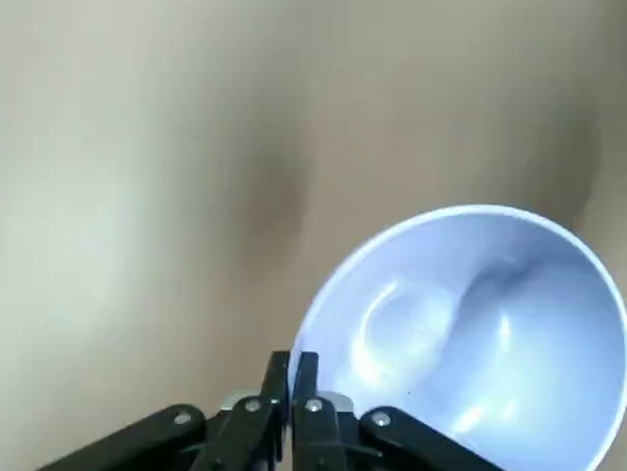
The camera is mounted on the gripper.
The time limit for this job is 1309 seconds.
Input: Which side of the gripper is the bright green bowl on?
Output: The bowl is pale lavender, not green; it's on the right.
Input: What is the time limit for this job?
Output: 1309 seconds
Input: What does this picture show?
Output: A black two-fingered gripper holds the rim of a shiny pale lavender bowl above a blurry tan surface.
Input: Can you tell if pixel column 608, row 259 is closer to the camera than pixel column 232, row 10? Answer yes or no.
Output: no
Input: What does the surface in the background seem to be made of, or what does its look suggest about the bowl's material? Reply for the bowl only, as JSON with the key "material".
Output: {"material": "glossy plastic or ceramic"}
Input: Which is further into the scene, pixel column 27, row 259 or the purple bowl near column 471, row 342? Reply in plain English.
Output: I think pixel column 27, row 259.
Input: Where along the depth axis is pixel column 359, row 429, counting from the camera? Reply in plain English.
Output: 0.103 metres from the camera.
